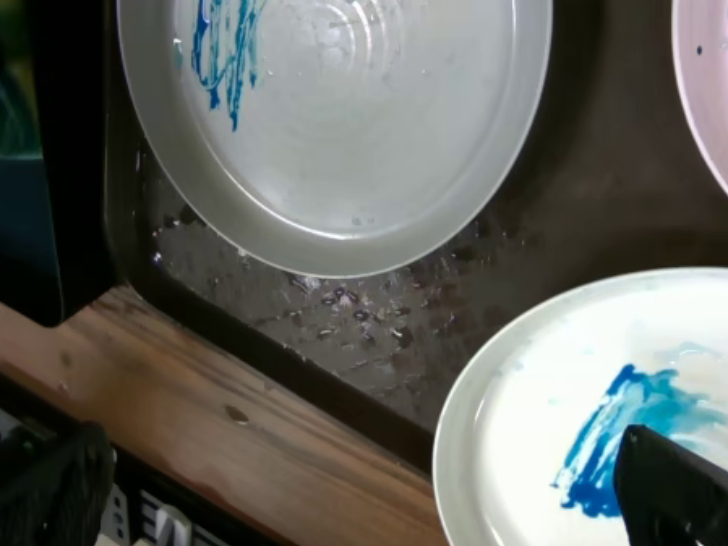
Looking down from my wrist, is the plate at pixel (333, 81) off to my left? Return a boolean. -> true
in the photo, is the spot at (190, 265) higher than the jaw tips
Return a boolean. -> true
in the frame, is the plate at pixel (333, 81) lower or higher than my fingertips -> higher
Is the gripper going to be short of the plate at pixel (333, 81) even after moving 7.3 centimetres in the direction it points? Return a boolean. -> true
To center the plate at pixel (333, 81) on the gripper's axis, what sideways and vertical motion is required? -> 1.3 centimetres to the left, then 4.7 centimetres up
